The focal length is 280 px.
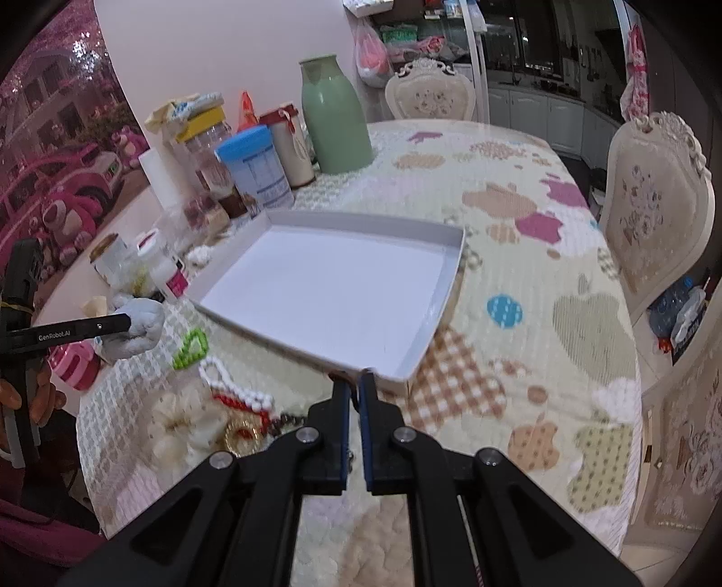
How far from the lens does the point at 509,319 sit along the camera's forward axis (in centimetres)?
24.5

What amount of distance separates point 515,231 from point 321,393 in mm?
327

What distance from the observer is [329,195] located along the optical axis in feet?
1.642

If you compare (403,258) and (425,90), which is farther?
(425,90)

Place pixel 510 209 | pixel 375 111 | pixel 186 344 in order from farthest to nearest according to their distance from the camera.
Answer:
pixel 375 111 > pixel 510 209 > pixel 186 344

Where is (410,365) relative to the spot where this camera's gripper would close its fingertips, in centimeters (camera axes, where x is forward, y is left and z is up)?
(11.3, -5.5, -1.5)

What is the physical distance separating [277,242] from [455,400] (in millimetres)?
351

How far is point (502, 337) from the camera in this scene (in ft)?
0.774

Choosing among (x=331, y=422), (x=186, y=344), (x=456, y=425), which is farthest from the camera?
(x=186, y=344)

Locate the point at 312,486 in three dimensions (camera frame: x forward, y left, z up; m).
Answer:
(0.065, 0.010, -0.050)

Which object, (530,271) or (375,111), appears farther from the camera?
(375,111)

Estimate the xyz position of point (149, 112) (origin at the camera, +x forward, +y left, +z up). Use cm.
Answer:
(38.5, 45.6, 45.2)

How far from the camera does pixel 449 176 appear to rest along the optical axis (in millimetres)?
456

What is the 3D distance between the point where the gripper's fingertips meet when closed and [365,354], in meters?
0.132

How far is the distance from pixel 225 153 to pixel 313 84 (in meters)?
0.234

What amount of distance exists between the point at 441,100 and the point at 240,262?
1388 millimetres

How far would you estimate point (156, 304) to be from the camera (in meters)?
0.244

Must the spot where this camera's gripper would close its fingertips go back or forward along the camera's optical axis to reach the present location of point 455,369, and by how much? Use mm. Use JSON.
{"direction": "forward", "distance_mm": 100}

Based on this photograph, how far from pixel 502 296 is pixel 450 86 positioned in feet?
4.650

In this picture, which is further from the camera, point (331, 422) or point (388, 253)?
point (388, 253)

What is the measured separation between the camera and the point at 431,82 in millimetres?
1026

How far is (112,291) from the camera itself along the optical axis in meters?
0.390

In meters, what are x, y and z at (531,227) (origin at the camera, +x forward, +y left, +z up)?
(0.322, -0.265, 0.117)

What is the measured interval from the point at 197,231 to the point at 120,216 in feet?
0.674

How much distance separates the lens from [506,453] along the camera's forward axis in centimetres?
17.0

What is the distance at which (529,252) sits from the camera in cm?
29.4

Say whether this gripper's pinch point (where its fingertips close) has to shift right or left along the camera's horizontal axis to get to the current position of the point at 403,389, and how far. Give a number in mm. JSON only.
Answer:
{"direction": "right", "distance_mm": 43}
